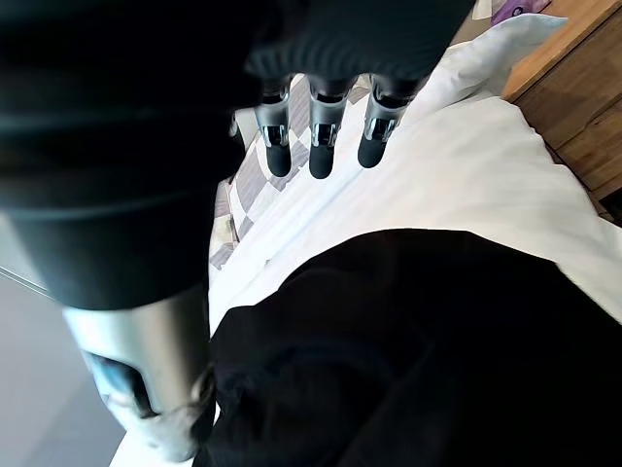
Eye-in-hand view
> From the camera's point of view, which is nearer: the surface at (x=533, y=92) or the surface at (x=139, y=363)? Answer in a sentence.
It's the surface at (x=139, y=363).
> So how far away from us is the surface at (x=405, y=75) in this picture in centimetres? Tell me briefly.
7.3cm from the camera.
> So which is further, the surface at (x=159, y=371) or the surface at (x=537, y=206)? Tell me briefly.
The surface at (x=537, y=206), by depth.
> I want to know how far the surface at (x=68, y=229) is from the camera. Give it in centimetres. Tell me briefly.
Depth: 4.7cm.
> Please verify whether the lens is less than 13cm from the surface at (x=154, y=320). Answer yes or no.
yes
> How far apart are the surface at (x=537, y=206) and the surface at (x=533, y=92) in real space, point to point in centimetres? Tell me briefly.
About 42.8cm, straight-line.
